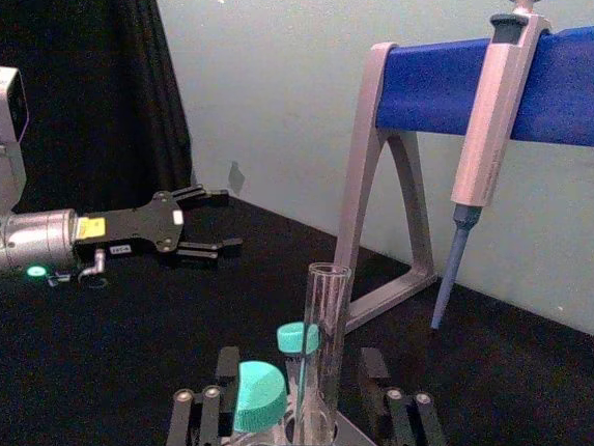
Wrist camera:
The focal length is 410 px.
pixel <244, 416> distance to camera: 18 centimeters.
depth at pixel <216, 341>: 42 centimeters.
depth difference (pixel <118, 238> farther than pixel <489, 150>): 10 centimeters.
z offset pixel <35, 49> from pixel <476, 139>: 52 centimeters.
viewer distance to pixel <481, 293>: 48 centimeters.
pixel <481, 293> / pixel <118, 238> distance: 40 centimeters.
